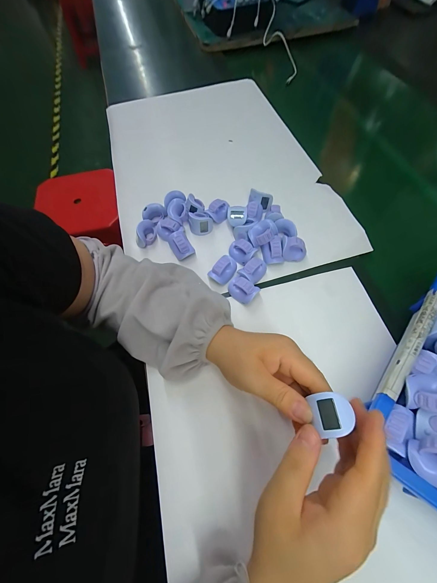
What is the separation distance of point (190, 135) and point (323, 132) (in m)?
0.968

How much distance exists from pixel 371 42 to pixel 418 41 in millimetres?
167

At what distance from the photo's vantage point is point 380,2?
0.711 metres

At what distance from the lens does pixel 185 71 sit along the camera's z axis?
79.9 centimetres

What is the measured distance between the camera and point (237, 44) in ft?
2.190

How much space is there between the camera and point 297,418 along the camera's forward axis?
0.187 m

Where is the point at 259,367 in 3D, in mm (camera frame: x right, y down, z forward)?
(35, 66, 203)

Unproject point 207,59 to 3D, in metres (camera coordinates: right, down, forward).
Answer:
(-0.033, -0.706, 0.745)

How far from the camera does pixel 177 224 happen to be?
375 mm

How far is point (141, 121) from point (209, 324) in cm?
67.8

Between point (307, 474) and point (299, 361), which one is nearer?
point (307, 474)

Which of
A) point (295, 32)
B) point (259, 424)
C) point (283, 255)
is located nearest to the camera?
point (259, 424)

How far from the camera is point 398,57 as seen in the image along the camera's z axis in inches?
39.33

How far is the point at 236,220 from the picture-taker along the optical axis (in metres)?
0.372

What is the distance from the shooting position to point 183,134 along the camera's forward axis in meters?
0.722

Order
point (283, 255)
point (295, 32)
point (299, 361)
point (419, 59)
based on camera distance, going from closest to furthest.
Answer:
point (299, 361) < point (283, 255) < point (295, 32) < point (419, 59)

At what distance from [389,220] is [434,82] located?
2.580 ft

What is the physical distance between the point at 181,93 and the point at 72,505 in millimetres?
769

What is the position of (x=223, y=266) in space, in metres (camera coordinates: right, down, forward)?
(0.007, -0.034, 0.329)

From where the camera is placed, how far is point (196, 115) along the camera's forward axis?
26.20 inches

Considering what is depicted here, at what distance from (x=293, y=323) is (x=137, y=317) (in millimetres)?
207

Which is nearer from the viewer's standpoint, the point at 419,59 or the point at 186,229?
the point at 186,229

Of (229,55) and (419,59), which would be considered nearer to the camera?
(229,55)
